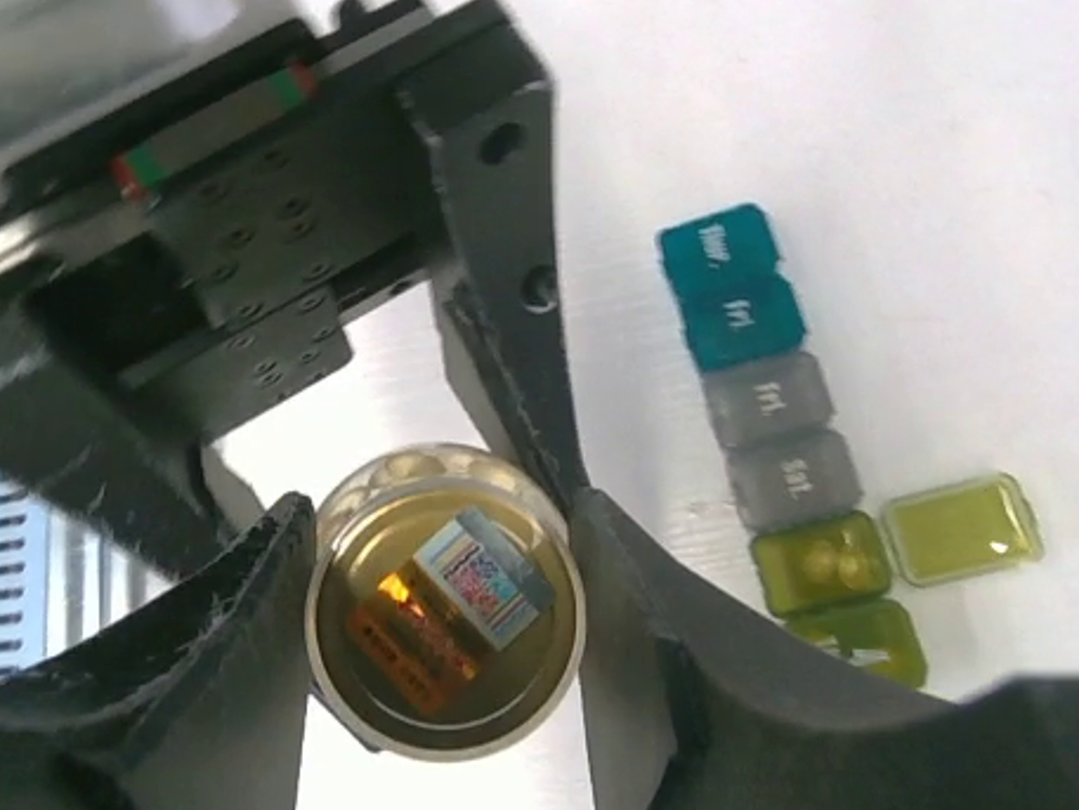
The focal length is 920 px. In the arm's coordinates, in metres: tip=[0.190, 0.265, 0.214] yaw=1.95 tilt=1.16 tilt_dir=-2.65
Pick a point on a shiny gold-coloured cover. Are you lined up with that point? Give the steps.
Shiny gold-coloured cover: pixel (449, 629)
Where the gripper would land, going straight down: (448, 507)
Gap right in the picture ≈ 0.005 m
Gap up in the picture ≈ -0.019 m
Picture right, in the arm's axes = (cos(yaw), sin(yaw)) = (cos(1.95), sin(1.95)) = (-0.370, 0.929)
Picture up, in the arm's axes = (-sin(yaw), cos(yaw)) = (-0.929, -0.370)
Move = gap right * picture right + gap up * picture up = 0.005 * (-0.370, 0.929) + (-0.019) * (-0.929, -0.370) = (0.016, 0.012) m
New position = tip + move = (0.190, 0.265) + (0.016, 0.012) = (0.206, 0.277) m
Distance to move = sqrt(0.016^2 + 0.012^2) = 0.02000 m
Lined up (within 0.02 m)? 0.02000 >= 0.02, so no
